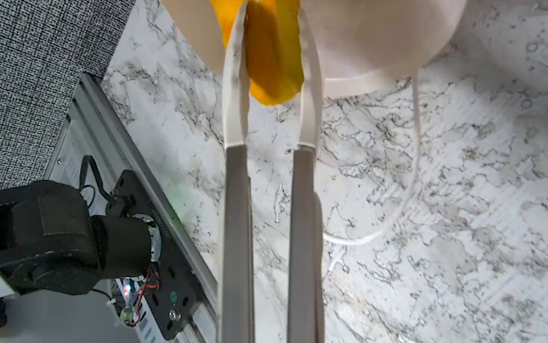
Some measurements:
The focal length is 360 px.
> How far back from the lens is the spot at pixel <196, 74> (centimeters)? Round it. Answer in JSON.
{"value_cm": 41}
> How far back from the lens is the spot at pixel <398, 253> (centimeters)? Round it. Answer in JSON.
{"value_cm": 24}
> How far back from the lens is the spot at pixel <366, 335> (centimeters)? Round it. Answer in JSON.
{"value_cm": 25}
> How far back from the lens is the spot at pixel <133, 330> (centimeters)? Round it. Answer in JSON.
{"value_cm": 42}
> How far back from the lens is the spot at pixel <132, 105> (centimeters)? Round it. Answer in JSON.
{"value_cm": 48}
